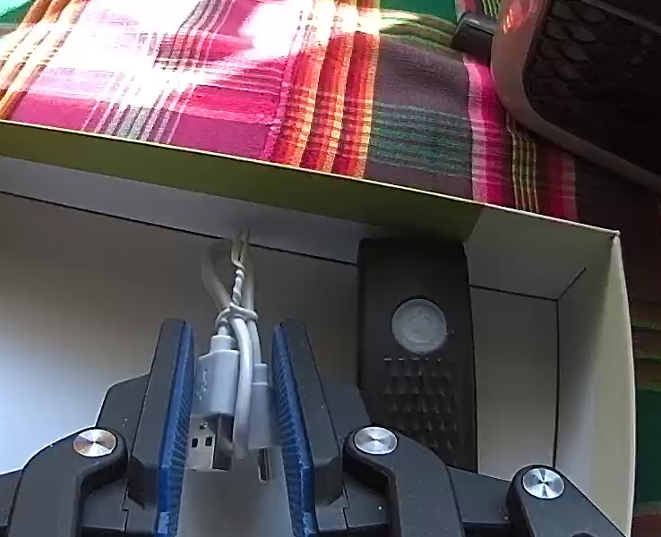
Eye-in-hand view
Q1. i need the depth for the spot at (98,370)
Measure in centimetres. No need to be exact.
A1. 13 centimeters, roughly.

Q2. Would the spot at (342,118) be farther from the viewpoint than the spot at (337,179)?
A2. yes

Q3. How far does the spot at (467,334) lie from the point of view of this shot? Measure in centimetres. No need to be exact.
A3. Roughly 12 centimeters.

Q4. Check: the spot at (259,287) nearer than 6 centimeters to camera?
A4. no

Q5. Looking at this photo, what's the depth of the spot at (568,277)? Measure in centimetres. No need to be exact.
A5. 14 centimeters.

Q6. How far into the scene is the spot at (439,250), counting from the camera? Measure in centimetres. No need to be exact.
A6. I'd say 13 centimeters.

